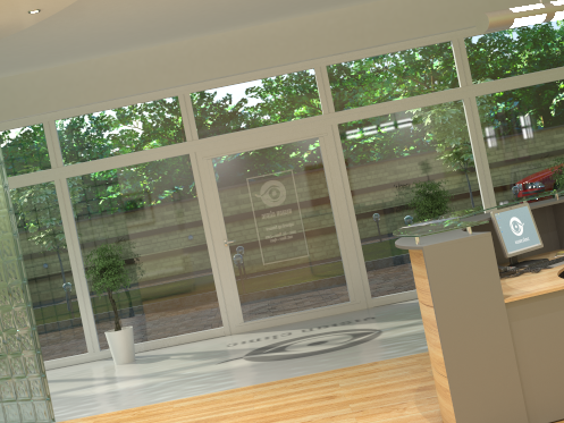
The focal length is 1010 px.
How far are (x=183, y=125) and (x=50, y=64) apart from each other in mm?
1694

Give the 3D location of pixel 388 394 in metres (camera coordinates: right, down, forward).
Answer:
(0.73, 1.26, 6.99)

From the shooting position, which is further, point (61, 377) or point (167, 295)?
point (167, 295)

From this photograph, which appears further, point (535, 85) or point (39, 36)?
point (535, 85)

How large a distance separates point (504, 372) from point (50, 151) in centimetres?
768

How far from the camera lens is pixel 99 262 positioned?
11.1 meters

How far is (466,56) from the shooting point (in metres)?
12.0

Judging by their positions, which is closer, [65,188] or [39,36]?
[39,36]

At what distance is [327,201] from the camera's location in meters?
11.9

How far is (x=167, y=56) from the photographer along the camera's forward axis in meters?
11.7

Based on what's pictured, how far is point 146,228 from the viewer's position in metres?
11.9

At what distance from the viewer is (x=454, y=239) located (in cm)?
535

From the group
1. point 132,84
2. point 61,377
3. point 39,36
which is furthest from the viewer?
point 132,84

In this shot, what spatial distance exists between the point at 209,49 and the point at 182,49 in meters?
0.32

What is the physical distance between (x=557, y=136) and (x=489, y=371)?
7.19 meters

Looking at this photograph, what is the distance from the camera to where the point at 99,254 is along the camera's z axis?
11.1m

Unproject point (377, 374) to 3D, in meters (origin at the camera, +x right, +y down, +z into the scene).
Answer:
(0.73, 1.25, 7.75)

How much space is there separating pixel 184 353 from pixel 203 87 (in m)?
3.14

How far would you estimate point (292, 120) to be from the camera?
468 inches

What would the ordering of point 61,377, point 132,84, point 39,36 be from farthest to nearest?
point 132,84 → point 61,377 → point 39,36

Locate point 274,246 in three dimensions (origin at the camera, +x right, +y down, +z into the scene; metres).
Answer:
(-0.10, 0.42, 11.92)

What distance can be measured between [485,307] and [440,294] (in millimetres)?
261

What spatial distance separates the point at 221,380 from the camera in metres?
8.81
